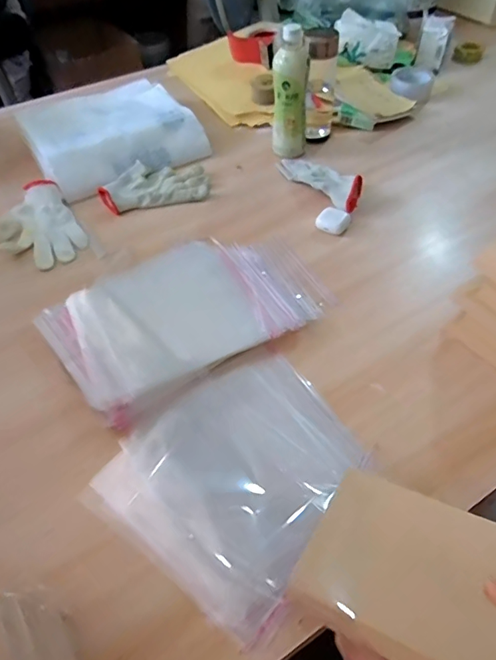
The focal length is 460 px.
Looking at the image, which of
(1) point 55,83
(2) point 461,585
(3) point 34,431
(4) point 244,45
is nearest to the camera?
(2) point 461,585

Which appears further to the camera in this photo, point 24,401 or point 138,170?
point 138,170

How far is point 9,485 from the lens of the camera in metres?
0.547

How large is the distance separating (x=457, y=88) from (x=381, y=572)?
3.584 feet

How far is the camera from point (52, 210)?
779 mm

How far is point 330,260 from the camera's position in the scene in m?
0.705

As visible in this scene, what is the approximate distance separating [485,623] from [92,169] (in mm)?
845

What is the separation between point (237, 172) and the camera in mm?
864

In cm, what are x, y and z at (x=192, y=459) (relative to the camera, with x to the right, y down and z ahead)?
(-6.1, 14.3, 50.9)

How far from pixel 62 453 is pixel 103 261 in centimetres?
30.0

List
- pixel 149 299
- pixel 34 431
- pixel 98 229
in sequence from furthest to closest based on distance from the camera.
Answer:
pixel 98 229, pixel 149 299, pixel 34 431

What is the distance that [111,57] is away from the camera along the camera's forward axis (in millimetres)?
2240

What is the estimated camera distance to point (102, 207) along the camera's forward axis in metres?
0.802

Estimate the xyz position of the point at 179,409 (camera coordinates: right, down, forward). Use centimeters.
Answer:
(-8.1, 9.3, 54.0)

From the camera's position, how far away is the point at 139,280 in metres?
0.690

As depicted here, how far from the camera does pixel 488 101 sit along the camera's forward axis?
1.058 metres

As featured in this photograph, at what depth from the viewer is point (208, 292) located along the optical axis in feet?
2.167

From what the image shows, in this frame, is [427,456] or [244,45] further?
[244,45]

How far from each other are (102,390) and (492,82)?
3.694 feet

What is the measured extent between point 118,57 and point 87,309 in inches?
83.21

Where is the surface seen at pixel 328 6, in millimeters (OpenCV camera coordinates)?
(202, -815, 1161)

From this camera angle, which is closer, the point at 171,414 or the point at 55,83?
the point at 171,414

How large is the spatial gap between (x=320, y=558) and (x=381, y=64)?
1.114 metres
